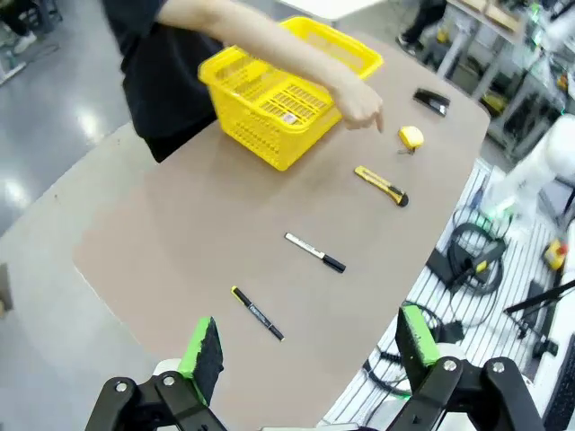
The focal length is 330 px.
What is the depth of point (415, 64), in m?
1.012
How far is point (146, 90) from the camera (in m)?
0.697
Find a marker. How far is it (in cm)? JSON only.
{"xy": [314, 252], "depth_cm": 63.8}
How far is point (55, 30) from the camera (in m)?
2.378
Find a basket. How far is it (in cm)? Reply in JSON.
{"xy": [274, 102], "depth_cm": 80.6}
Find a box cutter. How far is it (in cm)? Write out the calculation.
Pixel: (382, 186)
Edge pixels: (358, 167), (407, 203)
Size in the image = sqrt((407 - 358)**2 + (203 - 167)**2) = 61 px
Physical size ~ 14.3 cm
Depth = focal length * physical size / size in the image = 330 * 14.3 / 61 = 77.4 cm
